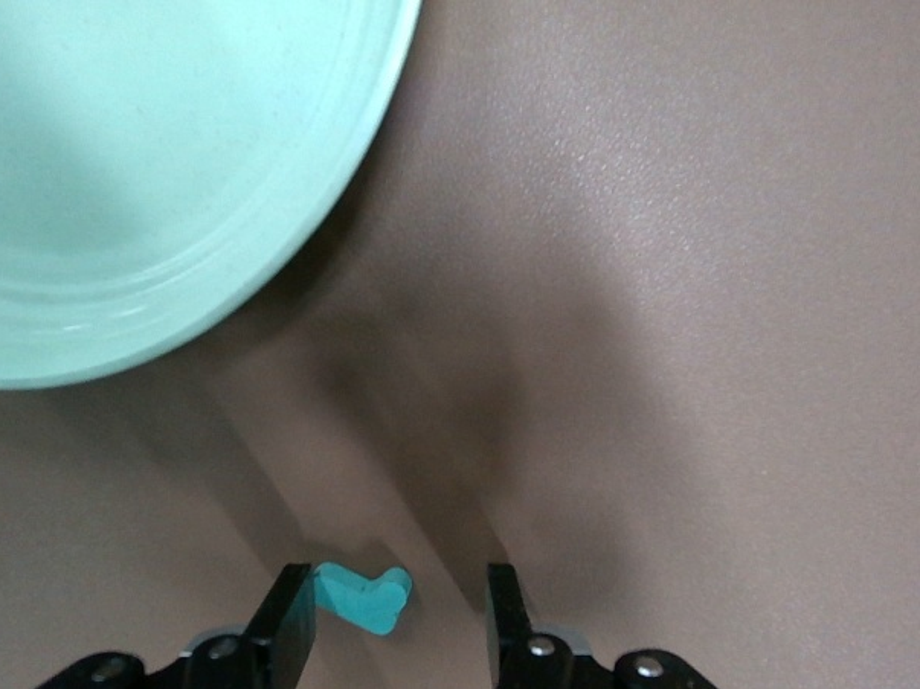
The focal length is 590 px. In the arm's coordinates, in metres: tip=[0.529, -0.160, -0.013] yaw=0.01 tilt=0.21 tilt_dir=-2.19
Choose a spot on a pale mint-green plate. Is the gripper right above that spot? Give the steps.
Pale mint-green plate: pixel (148, 151)
Where the gripper would land: (399, 595)
Offset right in the image ~ -0.055 m
Offset up in the image ~ 0.119 m
Image right, in the arm's axes = (cos(yaw), sin(yaw)) = (cos(0.01), sin(0.01)) = (1.000, 0.010)
Image up, in the arm's axes = (-sin(yaw), cos(yaw)) = (-0.010, 1.000)
Move = offset right * image right + offset up * image up = -0.055 * (1.000, 0.010) + 0.119 * (-0.010, 1.000) = (-0.056, 0.118) m
Goal = tip + move = (0.529, -0.160) + (-0.056, 0.118) = (0.473, -0.042) m
Length of the move = sqrt((-0.056)**2 + 0.118**2) = 0.131 m
Lined up (within 0.02 m)? 0.131 >= 0.02, so no
